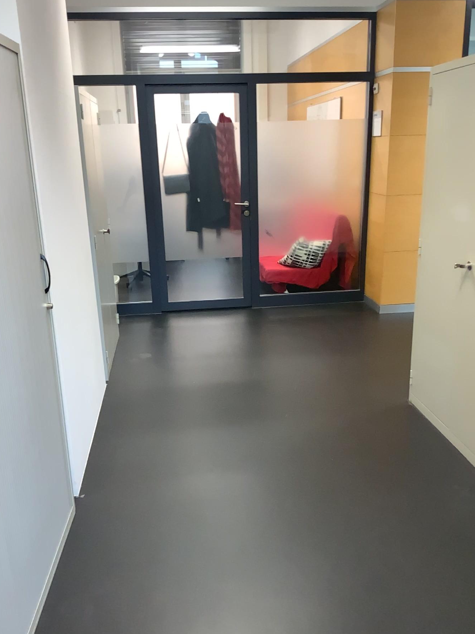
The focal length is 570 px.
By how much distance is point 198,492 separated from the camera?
2641mm

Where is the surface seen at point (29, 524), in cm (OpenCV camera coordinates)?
(-69, 68, 188)

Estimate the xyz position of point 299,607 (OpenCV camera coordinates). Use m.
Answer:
(0.21, 1.00, 1.96)

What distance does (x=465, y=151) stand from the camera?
2691 millimetres

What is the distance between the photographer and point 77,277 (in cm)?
306

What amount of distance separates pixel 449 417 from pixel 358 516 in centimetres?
86

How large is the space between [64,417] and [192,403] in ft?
3.67

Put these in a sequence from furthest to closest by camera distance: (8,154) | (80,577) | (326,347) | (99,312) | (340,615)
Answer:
(326,347)
(99,312)
(80,577)
(340,615)
(8,154)

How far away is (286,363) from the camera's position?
4.15 meters

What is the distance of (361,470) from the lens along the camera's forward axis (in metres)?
2.76

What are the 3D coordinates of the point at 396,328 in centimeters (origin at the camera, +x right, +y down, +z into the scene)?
(133, 10, 477)

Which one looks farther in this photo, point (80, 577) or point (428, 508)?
point (428, 508)

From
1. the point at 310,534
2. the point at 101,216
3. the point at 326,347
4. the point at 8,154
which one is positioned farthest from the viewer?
the point at 326,347

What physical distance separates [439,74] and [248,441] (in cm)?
208

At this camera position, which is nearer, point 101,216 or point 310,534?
point 310,534

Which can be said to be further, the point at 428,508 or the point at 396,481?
the point at 396,481

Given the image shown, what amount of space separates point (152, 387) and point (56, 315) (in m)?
1.59

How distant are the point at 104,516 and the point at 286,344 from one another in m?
2.36

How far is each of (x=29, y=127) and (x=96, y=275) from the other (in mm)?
1608

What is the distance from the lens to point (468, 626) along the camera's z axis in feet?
6.11

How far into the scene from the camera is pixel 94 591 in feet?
6.74

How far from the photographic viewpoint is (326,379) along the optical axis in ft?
12.6

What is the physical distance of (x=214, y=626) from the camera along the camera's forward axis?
189 centimetres
